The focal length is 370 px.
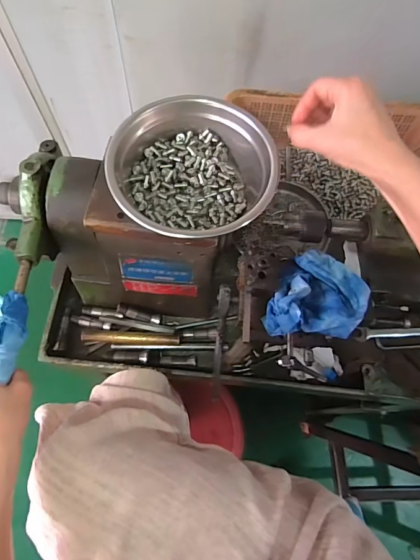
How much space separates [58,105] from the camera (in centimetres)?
85.0

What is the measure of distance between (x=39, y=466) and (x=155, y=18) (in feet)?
2.360

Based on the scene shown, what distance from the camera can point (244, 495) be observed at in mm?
393

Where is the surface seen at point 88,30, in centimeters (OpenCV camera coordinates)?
(-23.5, -48.1, 66.4)

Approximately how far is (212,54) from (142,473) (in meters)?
0.713

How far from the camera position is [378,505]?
3.872 ft

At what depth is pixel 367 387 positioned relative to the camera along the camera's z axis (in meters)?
0.604

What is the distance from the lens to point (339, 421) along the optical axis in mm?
1237

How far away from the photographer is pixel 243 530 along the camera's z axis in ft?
1.217

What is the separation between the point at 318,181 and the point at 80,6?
0.545m

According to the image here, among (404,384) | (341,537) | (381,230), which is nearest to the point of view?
(341,537)

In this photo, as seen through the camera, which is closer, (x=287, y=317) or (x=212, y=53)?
(x=287, y=317)

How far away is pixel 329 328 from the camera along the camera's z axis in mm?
437

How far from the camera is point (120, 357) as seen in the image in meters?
0.614

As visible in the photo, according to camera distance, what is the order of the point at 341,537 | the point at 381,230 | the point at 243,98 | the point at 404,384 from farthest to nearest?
the point at 243,98 → the point at 404,384 → the point at 381,230 → the point at 341,537

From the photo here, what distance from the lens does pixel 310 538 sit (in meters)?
0.382

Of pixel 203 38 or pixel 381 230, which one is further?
pixel 203 38

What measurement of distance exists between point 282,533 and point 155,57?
77.4 centimetres

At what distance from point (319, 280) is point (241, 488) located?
0.239 meters

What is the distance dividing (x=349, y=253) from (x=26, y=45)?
74.9 centimetres

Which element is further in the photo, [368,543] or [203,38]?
[203,38]

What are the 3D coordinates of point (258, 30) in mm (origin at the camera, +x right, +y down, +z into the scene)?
(90, -469, 655)

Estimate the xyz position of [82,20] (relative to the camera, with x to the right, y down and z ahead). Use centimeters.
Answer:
(-23.9, -48.8, 64.4)
